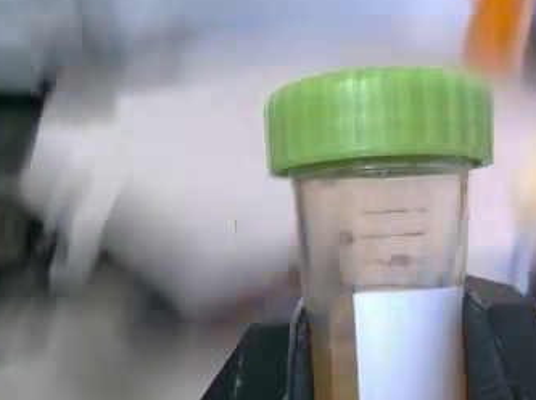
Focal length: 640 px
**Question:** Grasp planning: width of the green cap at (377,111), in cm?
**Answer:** 1.1

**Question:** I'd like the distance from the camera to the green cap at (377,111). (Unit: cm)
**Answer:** 7.7

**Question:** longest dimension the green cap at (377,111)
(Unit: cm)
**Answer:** 3.1

